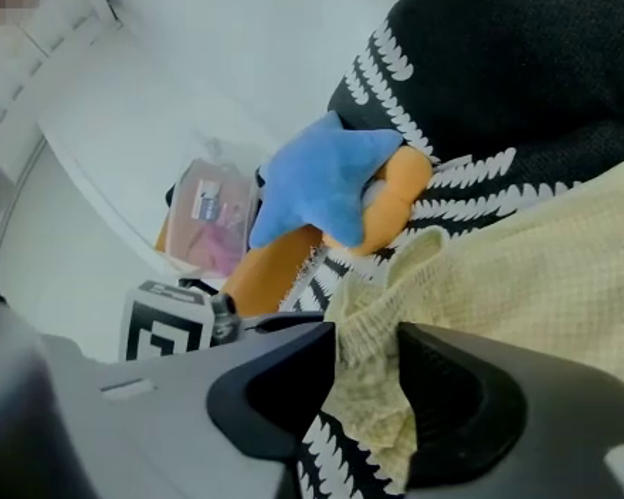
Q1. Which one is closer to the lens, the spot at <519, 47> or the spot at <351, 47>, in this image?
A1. The spot at <519, 47>

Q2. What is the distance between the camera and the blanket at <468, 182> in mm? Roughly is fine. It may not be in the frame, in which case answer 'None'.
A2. 225 millimetres

